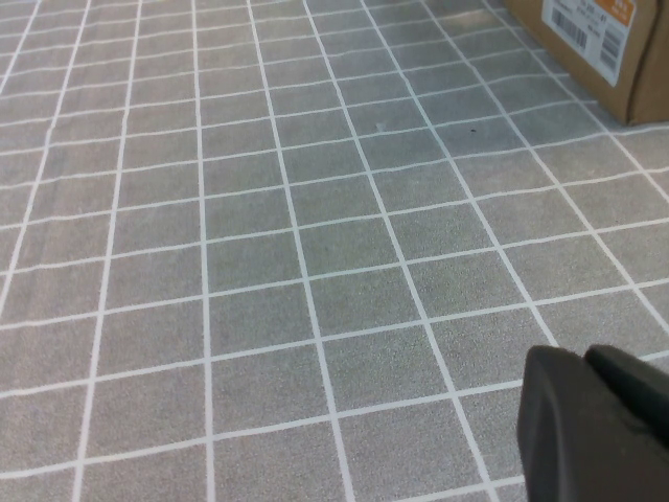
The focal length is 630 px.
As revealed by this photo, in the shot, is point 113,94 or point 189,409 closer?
point 189,409

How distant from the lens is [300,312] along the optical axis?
0.304m

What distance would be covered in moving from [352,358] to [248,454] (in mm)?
62

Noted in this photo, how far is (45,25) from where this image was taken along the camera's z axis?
58.4 cm

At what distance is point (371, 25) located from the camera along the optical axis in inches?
20.84

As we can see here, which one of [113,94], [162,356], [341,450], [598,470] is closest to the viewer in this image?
[598,470]

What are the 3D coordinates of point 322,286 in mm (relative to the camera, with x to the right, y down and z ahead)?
(-4, 11, 315)

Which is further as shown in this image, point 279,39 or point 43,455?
point 279,39

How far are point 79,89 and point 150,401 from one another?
30.9cm

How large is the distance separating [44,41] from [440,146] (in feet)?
1.242

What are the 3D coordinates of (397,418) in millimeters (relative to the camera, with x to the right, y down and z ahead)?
(27, 62, 257)

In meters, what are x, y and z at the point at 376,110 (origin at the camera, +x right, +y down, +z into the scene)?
(0.031, -0.105, 0.432)

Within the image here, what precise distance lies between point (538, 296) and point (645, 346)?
0.049 metres

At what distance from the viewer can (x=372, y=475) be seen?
241 millimetres

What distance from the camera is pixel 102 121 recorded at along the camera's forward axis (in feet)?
1.481

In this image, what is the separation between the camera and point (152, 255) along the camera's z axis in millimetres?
343

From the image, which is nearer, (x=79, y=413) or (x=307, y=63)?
(x=79, y=413)

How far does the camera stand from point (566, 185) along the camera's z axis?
357 millimetres

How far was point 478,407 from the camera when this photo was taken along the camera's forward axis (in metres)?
0.258

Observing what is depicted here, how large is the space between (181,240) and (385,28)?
27.9 cm

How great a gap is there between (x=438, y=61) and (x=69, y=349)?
1.080 feet

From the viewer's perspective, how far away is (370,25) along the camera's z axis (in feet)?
1.737

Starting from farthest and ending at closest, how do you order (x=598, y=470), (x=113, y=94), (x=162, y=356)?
(x=113, y=94)
(x=162, y=356)
(x=598, y=470)
